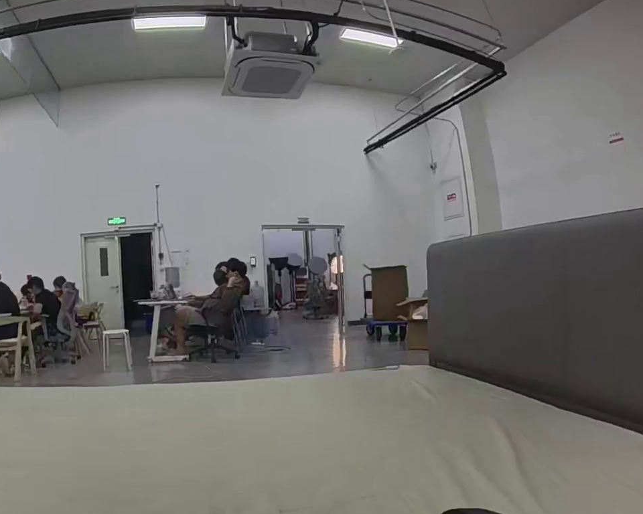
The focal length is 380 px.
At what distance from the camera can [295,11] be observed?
11.940ft

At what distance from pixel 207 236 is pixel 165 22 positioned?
13.057 ft

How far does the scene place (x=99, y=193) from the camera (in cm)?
637.6

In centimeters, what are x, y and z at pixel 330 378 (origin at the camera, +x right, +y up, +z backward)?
(4.6, -45.1, -139.8)

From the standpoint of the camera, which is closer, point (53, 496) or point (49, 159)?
point (53, 496)

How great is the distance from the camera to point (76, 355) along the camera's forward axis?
4179mm

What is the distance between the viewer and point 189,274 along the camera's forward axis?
6.868 m

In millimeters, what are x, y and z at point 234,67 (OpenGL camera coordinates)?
(-838, 2166, -3951)

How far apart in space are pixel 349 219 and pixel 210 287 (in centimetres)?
321.9

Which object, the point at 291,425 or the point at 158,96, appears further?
the point at 158,96

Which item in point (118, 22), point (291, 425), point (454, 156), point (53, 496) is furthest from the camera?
point (454, 156)

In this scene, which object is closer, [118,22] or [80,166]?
[118,22]

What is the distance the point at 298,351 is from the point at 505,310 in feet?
13.542

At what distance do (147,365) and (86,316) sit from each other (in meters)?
1.877

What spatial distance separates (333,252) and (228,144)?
3.055 meters

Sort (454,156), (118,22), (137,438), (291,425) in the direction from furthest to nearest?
(454,156)
(118,22)
(291,425)
(137,438)

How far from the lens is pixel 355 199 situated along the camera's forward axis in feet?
27.056

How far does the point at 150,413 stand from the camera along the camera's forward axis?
92.2 cm

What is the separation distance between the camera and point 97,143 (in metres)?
6.444

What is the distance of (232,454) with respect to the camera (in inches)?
27.26

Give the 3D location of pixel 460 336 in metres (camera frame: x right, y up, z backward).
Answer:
(0.545, -0.281, -1.415)

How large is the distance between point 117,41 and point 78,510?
7.244m

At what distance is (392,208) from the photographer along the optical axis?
8529 mm
